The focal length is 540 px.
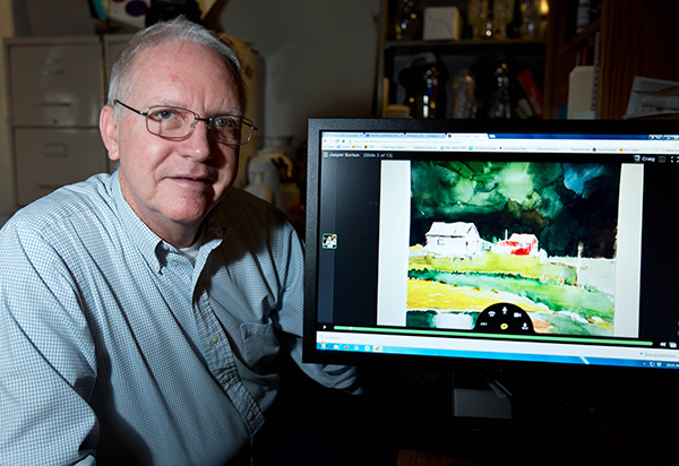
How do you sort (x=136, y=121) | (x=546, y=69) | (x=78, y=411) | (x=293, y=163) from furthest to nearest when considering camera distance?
1. (x=293, y=163)
2. (x=546, y=69)
3. (x=136, y=121)
4. (x=78, y=411)

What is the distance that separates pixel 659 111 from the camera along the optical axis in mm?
1150

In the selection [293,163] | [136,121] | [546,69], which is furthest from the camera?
[293,163]

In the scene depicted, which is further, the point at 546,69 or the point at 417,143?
the point at 546,69

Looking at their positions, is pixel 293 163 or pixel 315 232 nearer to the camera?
pixel 315 232

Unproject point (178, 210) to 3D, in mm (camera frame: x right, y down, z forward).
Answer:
(-249, -34, 838)

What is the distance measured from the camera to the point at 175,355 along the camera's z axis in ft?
2.73

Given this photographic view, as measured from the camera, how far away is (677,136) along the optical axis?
721 mm

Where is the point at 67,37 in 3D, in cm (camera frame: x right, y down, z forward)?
(-117, -84, 233)

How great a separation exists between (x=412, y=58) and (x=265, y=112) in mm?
809

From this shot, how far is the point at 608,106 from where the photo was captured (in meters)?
1.23

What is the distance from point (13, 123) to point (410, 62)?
6.11 feet

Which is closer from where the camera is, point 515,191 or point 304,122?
point 515,191

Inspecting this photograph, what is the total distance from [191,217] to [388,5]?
187 centimetres

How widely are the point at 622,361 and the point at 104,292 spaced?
2.40 ft

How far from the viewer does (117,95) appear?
34.6 inches

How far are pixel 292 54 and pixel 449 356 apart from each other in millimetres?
2332

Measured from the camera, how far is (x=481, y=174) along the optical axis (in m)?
0.75

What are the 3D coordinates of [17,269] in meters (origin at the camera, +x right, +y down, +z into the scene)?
(-0.42, 0.05, 0.71)

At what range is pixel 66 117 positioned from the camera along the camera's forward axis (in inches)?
94.7

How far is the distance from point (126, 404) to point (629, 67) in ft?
3.91

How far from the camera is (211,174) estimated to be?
0.86 m

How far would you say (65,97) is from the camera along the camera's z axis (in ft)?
7.85
